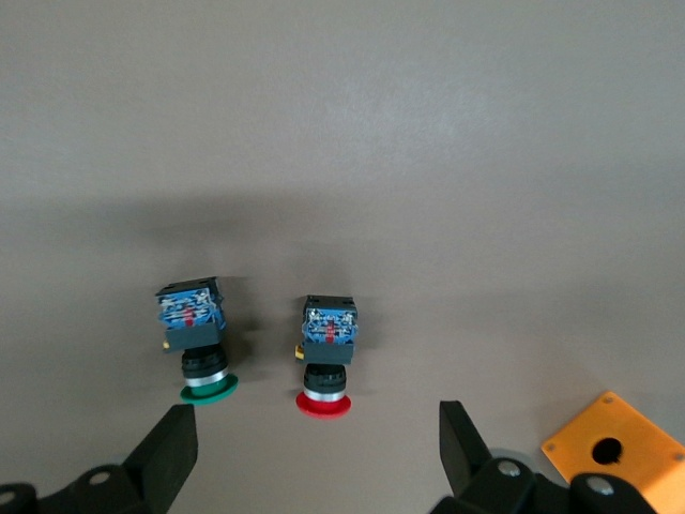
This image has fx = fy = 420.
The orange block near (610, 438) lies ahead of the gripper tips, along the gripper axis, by 119 mm.
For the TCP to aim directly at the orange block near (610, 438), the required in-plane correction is 202 mm to the right and 83 mm down.
